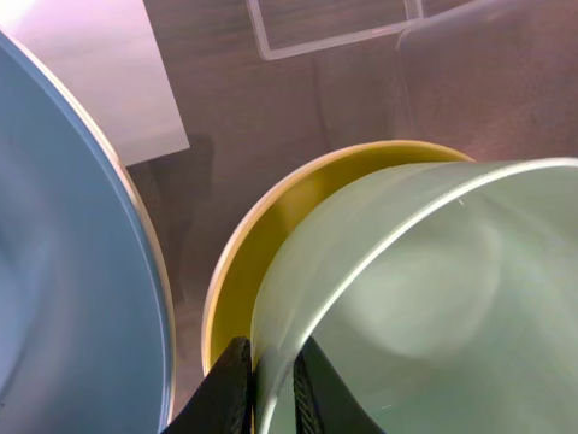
1. Q: distance between the spot at pixel column 435, row 29 and the pale green bowl at column 456, row 303 in cm? Digits only.
12.2
2. Need depth of the spot at pixel column 63, row 336 from the camera. Use cm. Digits only.
12.3
3. Not the pixel distance, the real one: how far is the spot at pixel column 63, row 336 from the spot at pixel column 485, row 361 in cm? Digits only.
14.8
